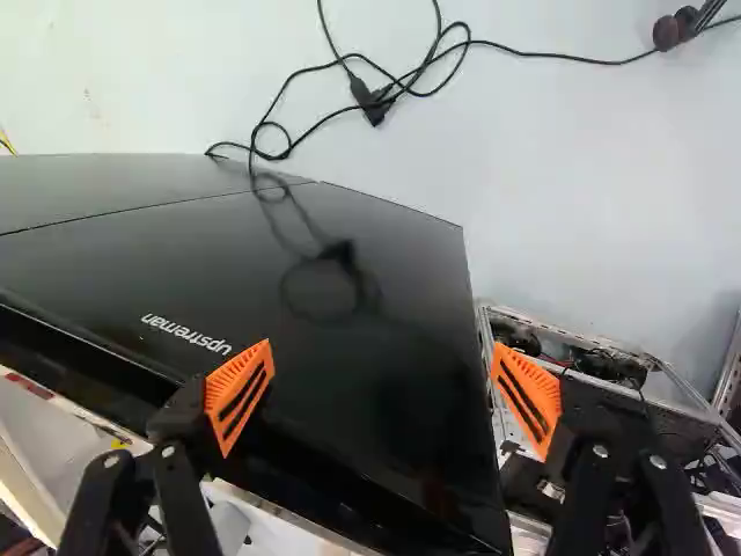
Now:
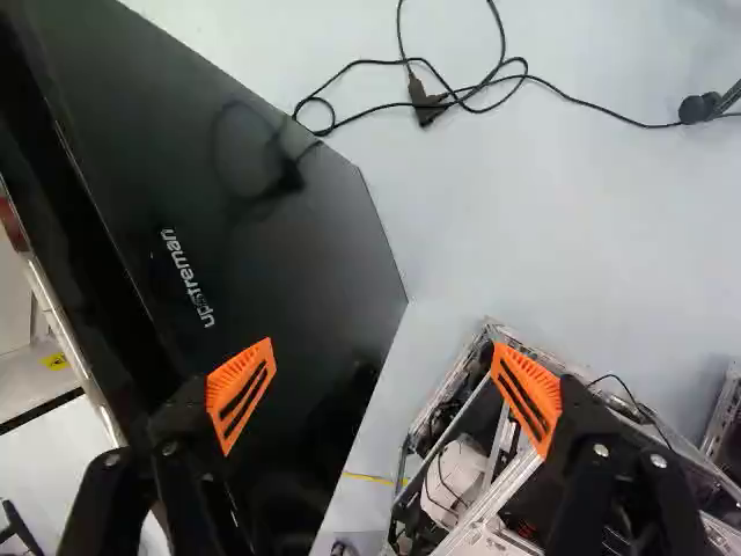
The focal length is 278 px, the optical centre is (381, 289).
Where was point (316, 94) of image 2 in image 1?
[266, 118]
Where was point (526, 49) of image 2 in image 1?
[462, 12]
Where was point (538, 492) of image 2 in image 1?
[515, 479]
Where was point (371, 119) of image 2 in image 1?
[324, 130]
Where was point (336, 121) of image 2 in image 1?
[291, 140]
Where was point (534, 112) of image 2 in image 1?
[487, 80]
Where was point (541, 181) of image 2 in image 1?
[509, 152]
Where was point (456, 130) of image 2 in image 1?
[412, 119]
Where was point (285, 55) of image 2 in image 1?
[225, 86]
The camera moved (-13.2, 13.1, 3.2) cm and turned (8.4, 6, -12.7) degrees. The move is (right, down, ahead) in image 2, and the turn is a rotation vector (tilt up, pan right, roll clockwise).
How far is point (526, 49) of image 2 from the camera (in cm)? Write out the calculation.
Match in image 1: (462, 12)
Lens distortion: too large to triangulate
Depth ≈ 73.2 cm
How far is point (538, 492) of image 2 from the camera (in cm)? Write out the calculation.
Match in image 1: (515, 479)
Lens distortion: small
With the camera's turn undone = (515, 479) rotated by (-8.4, -6, 12.7) degrees = (443, 562)
Parallax in x = 443 - 538 = -95 px
Pixels from centre = 443 - 381 = 62 px
Depth = (focal length · move right - pixels from centre · move ahead) / parallax = (278 · (-13.2) - 62 · 3.2) / (-95) = (-3669.6 - 198.4) / (-95) = -3868 / (-95) = 40.7 cm
